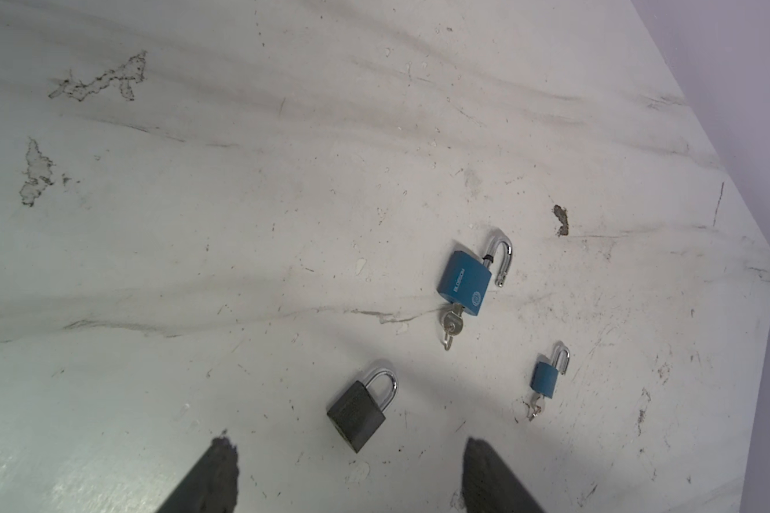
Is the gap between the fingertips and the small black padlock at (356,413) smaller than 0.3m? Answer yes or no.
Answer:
Yes.
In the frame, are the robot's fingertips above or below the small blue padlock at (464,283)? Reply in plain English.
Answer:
The robot's fingertips appear below the small blue padlock at (464,283) in the frame.
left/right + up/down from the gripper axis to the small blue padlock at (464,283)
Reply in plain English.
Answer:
To center the small blue padlock at (464,283) on the tool axis, the gripper moves 8.5cm right and 7.0cm down.
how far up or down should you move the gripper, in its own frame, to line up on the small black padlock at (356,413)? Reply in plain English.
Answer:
In gripper coordinates, the vertical correction needed to align with the small black padlock at (356,413) is 11.5cm down.
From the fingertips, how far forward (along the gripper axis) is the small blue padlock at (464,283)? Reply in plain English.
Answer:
The approach-axis offset between the TCP and the small blue padlock at (464,283) is 18.6cm.
